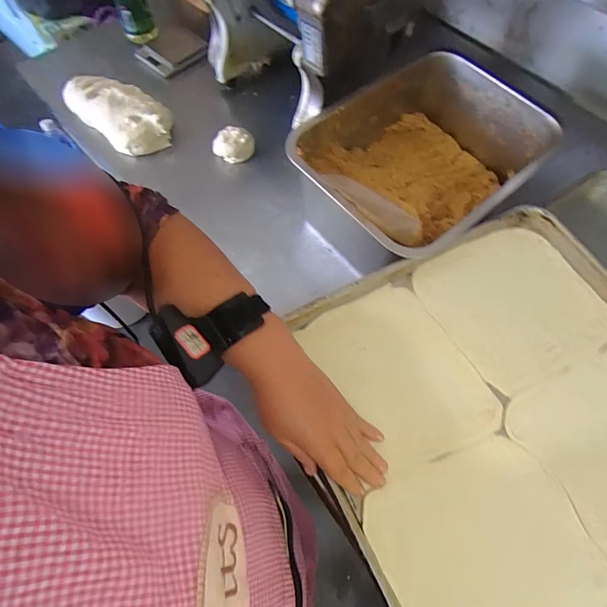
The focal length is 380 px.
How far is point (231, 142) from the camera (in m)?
0.66
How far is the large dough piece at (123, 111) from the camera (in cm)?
69.1
